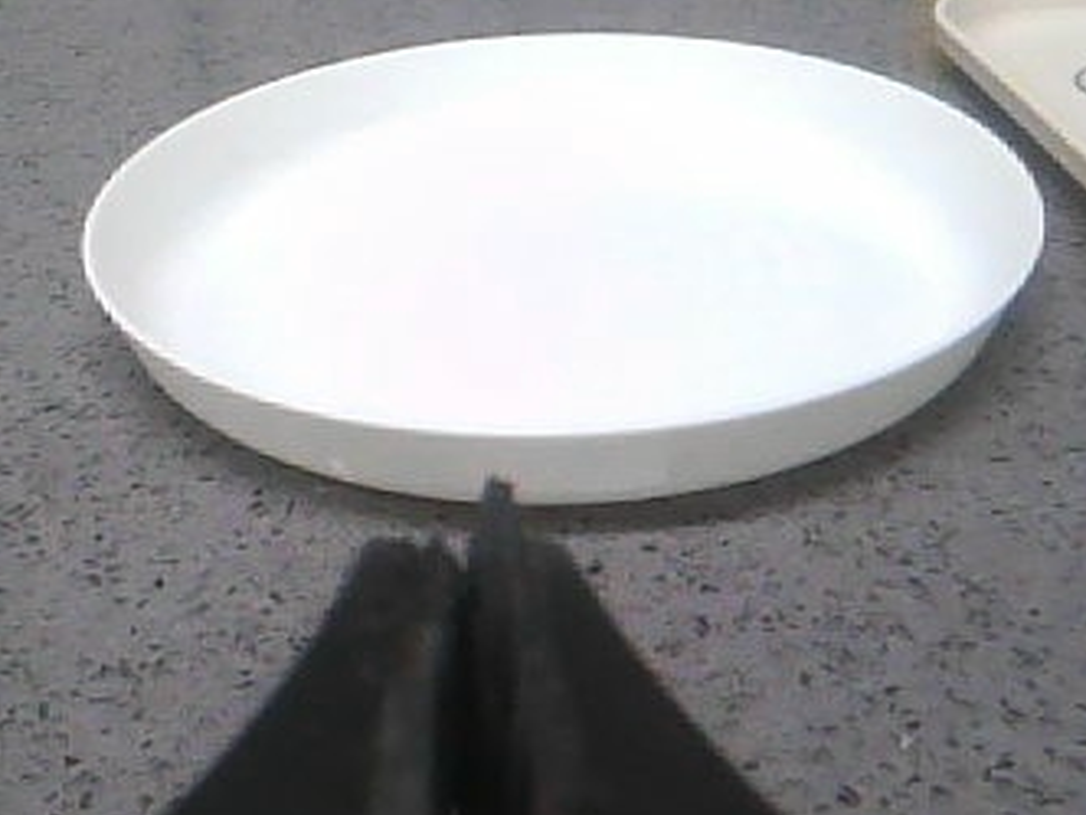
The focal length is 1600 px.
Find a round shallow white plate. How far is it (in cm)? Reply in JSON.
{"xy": [567, 250], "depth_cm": 33.7}
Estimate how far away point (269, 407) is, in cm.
25.6
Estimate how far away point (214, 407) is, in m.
0.269
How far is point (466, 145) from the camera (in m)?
0.388
